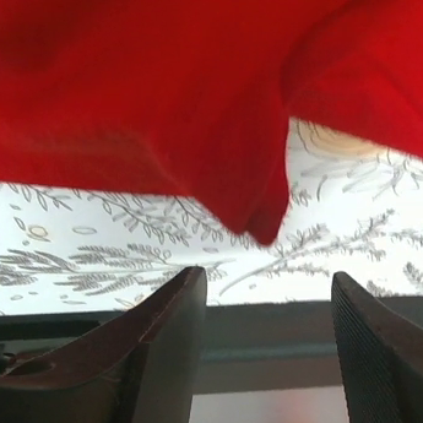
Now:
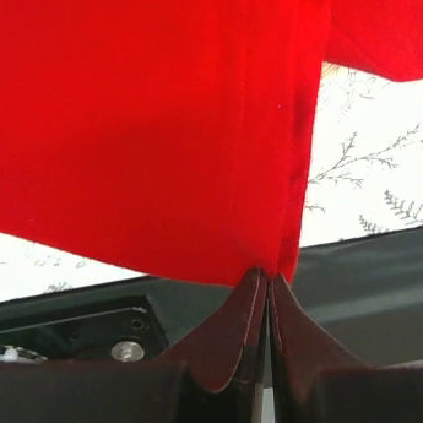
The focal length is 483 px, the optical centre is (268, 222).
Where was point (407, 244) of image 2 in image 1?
[413, 305]
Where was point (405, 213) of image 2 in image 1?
[422, 283]
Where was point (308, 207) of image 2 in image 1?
[310, 271]
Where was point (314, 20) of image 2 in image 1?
[382, 95]
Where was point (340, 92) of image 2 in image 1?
[387, 170]
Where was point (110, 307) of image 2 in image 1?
[54, 331]
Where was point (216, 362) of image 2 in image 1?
on the gripper
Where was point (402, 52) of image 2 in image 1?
out of view
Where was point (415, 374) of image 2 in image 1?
on the gripper
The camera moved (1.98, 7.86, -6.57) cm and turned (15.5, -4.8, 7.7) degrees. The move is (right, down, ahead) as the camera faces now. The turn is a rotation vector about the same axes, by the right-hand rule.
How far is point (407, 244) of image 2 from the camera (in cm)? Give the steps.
In image 1: (413, 305)
Lens distortion: small
Corrected for the turn = (413, 305) rotated by (-15.5, 4.8, -7.7) degrees = (494, 428)
Shift in y = 428 − 244 = 184 px
Pixels from centre = 428 − 222 = 206 px
Depth = (focal length × move down − pixels from centre × move ahead) ÷ shift = (483 × 7.86 − 206 × (-6.57)) ÷ 184 = (3796.38 − (-1353.42)) ÷ 184 = 5149.8 ÷ 184 = 28.0 cm
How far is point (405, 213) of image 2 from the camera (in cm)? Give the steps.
In image 1: (422, 283)
Lens distortion: small
Corrected for the turn = (422, 283) rotated by (-15.5, 4.8, -7.7) degrees = (498, 401)
Shift in y = 401 − 213 = 188 px
Pixels from centre = 401 − 222 = 179 px
Depth = (focal length × move down − pixels from centre × move ahead) ÷ shift = (483 × 7.86 − 179 × (-6.57)) ÷ 188 = (3796.38 − (-1176.03)) ÷ 188 = 4972.41 ÷ 188 = 26.4 cm
